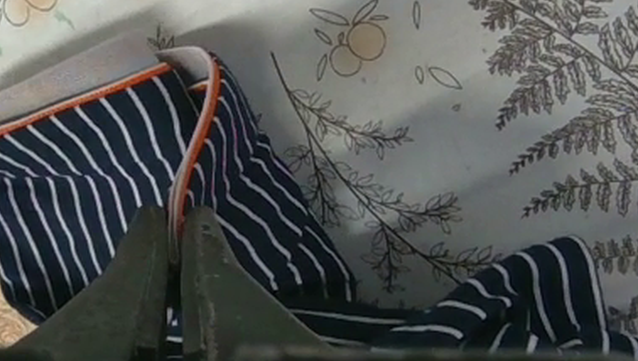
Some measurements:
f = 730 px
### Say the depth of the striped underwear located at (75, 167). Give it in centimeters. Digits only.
19.3

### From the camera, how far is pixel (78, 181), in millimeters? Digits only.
197

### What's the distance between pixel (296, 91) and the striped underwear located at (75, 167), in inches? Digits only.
2.5

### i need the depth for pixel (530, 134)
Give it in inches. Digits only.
7.8

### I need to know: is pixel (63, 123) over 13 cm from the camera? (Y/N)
Y

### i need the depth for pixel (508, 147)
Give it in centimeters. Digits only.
20.0

